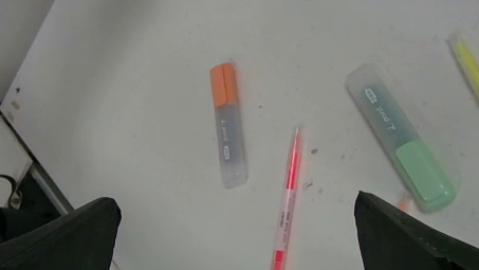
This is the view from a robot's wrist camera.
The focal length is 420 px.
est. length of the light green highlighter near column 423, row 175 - 11.8 centimetres
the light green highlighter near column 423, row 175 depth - 26.9 centimetres
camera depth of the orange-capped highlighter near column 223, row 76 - 39.1 centimetres
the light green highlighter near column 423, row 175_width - 2.5 centimetres
